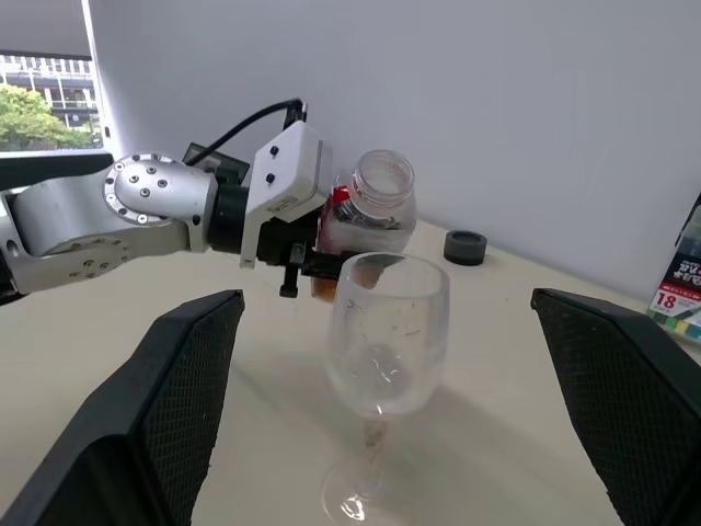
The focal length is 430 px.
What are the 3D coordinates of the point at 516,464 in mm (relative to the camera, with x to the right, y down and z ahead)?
(133, 155, 329)

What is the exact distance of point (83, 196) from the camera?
268mm

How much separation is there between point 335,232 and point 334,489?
18.0 centimetres

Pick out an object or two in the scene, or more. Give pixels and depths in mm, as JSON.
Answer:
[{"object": "bottle", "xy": [372, 214], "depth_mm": 280}]

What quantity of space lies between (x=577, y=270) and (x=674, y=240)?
0.417 feet

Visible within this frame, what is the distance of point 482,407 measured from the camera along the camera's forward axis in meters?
0.39

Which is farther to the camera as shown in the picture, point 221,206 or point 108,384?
point 221,206

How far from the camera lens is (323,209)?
289 millimetres

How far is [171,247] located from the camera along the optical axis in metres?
0.29

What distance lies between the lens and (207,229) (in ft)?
0.96

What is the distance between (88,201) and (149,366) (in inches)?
9.70

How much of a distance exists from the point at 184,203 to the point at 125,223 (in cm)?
3.8

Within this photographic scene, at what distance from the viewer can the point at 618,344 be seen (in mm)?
72

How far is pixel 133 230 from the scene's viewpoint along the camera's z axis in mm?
269

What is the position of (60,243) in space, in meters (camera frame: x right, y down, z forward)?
(-0.167, -0.011, 0.253)

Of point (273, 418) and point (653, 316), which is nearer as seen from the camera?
point (273, 418)

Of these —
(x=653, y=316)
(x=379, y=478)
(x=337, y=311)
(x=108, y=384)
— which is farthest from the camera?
(x=653, y=316)

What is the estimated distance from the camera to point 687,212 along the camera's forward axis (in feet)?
1.78
